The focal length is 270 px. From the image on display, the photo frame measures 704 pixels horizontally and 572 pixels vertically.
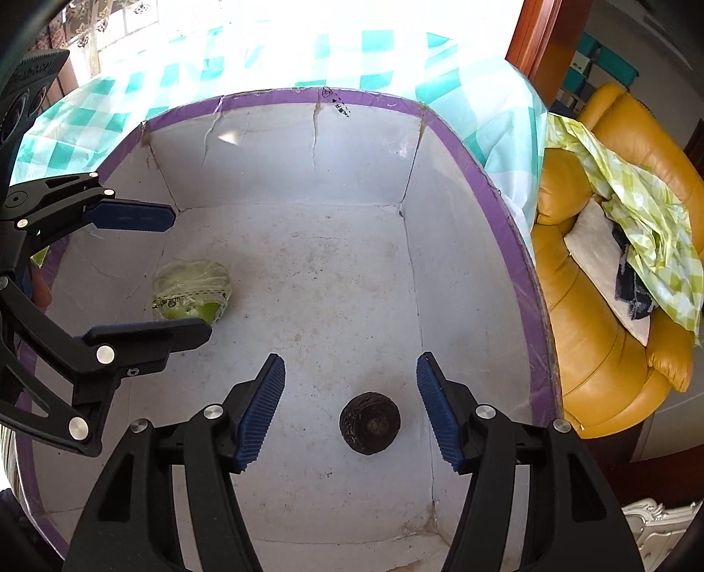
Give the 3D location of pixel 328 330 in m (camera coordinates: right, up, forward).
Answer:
(-0.019, -0.028, 0.198)

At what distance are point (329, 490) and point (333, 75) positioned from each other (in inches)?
20.71

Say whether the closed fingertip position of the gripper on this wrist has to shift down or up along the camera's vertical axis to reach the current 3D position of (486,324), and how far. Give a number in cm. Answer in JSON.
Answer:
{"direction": "up", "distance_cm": 2.1}

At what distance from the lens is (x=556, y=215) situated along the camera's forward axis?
1.797 ft

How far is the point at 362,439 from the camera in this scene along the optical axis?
14.5 cm

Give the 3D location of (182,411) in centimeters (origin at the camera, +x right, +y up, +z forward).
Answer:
(-12.6, -8.8, 15.7)

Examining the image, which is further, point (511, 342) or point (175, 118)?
point (175, 118)

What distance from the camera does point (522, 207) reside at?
0.159m

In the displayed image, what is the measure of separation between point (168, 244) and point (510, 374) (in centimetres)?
29.0

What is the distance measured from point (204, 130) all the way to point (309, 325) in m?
0.188

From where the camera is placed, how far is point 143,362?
7.5cm

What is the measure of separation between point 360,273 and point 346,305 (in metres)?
0.031

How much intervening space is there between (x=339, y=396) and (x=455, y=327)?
9.0 cm

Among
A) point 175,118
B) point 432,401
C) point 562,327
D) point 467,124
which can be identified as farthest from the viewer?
point 562,327

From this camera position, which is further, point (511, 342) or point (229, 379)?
point (229, 379)

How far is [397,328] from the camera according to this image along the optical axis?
203 millimetres

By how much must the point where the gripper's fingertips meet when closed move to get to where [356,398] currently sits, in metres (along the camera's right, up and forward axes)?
(0.000, -0.029, 0.028)

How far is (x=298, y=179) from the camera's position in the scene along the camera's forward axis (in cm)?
23.4

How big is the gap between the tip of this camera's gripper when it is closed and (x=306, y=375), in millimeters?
66

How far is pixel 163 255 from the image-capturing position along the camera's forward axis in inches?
8.43

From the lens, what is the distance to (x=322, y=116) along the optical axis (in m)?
0.184

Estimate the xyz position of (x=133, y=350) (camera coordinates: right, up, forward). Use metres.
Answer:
(-0.081, -0.021, 0.073)

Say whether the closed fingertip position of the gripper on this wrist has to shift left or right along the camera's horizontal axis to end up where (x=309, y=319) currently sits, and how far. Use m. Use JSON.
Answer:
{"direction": "left", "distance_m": 0.034}

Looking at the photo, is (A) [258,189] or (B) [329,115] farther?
(A) [258,189]

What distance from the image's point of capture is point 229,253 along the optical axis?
221 mm

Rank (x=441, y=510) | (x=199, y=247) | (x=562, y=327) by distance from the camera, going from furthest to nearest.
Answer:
1. (x=562, y=327)
2. (x=199, y=247)
3. (x=441, y=510)

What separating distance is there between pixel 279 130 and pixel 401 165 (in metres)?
0.109
